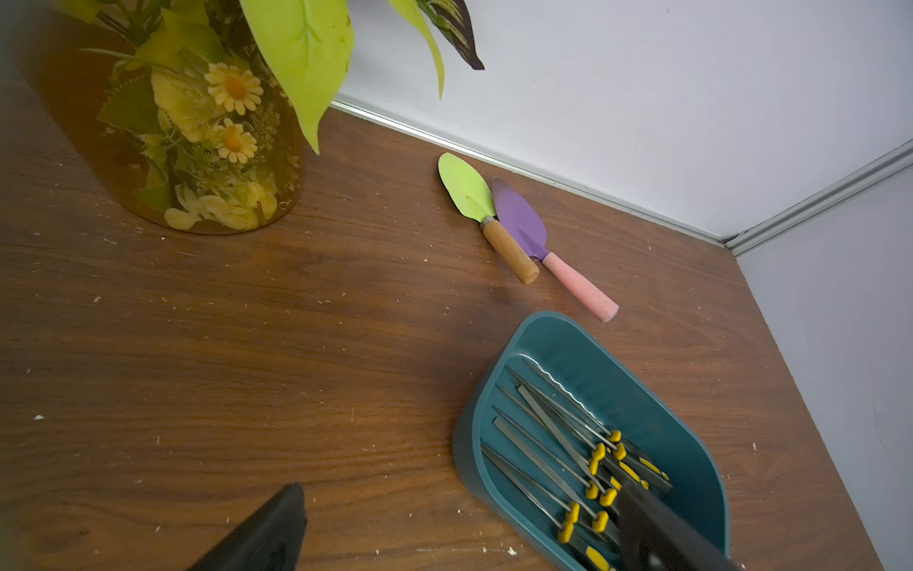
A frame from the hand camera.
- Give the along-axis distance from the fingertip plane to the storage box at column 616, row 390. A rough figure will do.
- 18 centimetres.
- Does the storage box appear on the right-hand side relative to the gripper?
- Yes.
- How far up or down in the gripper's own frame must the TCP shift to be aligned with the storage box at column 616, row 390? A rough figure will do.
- Down by 12 centimetres.
